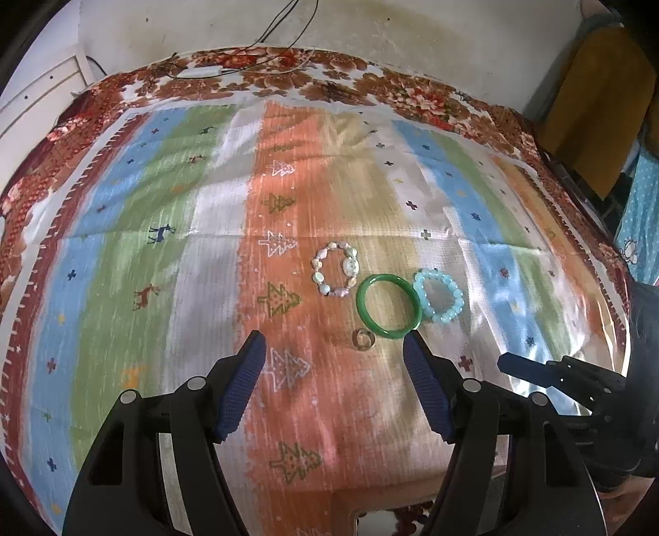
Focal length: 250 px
Depth of the spot at column 265, row 284 from the viewer, in mm? It's about 245 mm away.
What's the distance to the spot at column 398, row 189 from the camera position, in mm? It's about 375 mm away.
Depth to the spot at column 471, row 331, please. In mm, please. I'd estimate 264 mm.
As seen in the photo, which lies farther from the camera: the spot at column 124, row 313 or the spot at column 504, row 217? The farther one is the spot at column 504, row 217.
Estimate the true distance between the spot at column 265, row 284 and the spot at column 124, row 313. In mm, please. I get 157 mm.
Between the spot at column 398, row 189 and the spot at column 504, row 217, what's the distance, in mm? Approximately 261 mm.
